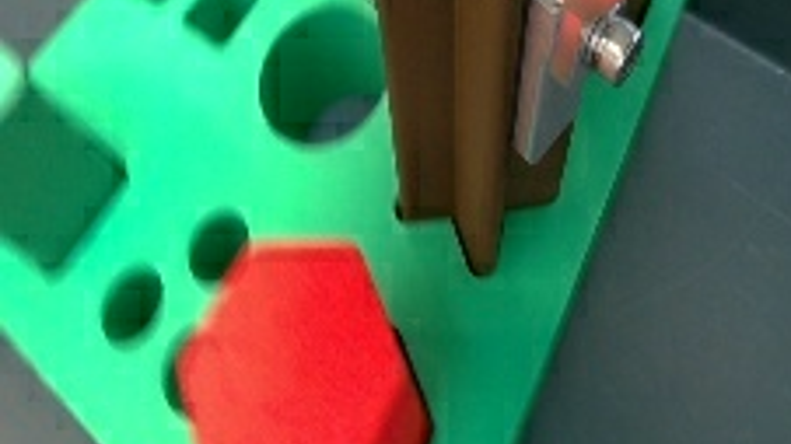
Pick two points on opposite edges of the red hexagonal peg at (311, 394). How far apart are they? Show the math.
Actual size ≈ 4.9 cm
Opposite edges: (195, 425), (412, 368)
Size in pixels = √((412 − 195)² + (425 − 368)²) = 224 px
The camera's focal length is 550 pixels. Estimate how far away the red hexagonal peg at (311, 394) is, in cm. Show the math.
Distance from the camera = focal length × actual size ÷ size in pixels = 550 × 4.9 ÷ 224 = 12.0 cm
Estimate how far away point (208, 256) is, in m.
0.207
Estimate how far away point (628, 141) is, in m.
0.199
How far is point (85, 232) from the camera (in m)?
0.200
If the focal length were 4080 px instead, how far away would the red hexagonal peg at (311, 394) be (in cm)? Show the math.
Distance from the camera = focal length × actual size ÷ size in pixels = 4080 × 4.9 ÷ 224 = 89.2 cm
